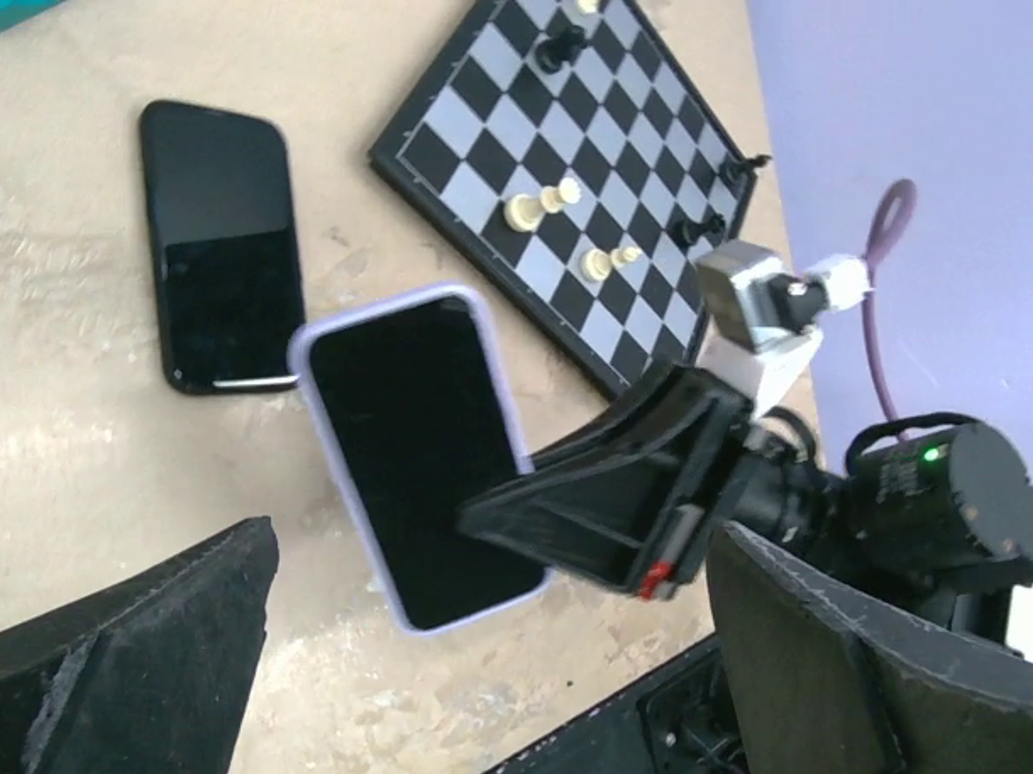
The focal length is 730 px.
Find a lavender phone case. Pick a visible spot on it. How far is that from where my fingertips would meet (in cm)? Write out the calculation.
Where the fingertips would meet: at (490, 532), depth ≈ 14.8 cm
Lavender phone case: at (302, 359), depth ≈ 26.6 cm
Forward = object depth - fingertip depth = 26.6 - 14.8 = 11.8 cm
Right of the fingertips ≈ -7.5 cm
Down from the fingertips ≈ -4.4 cm
Straight-line distance = √(forward² + right² + down²) = √(11.8² + (-7.5)² + (-4.4)²) = 14.7 cm
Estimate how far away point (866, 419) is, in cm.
78.2
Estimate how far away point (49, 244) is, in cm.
33.3
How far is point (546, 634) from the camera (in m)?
0.510
